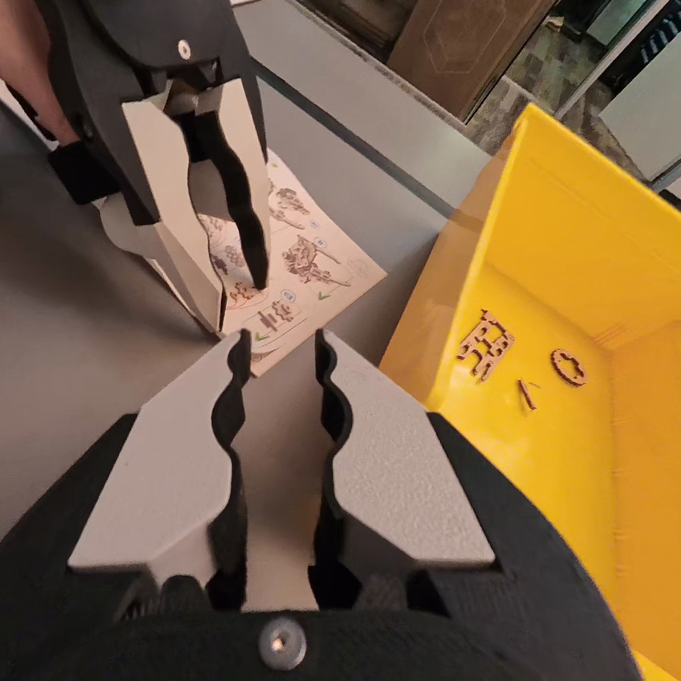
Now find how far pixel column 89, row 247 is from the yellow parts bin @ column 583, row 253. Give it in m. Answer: Somewhere around 0.354 m.
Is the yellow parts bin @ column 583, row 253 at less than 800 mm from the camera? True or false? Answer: true
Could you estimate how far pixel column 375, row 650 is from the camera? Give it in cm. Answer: It's about 4.8 cm away.
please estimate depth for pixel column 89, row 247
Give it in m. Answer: Roughly 0.201 m.
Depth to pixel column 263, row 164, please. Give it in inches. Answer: Roughly 8.2 in.
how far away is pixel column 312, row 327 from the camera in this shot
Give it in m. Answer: Maybe 0.244 m.
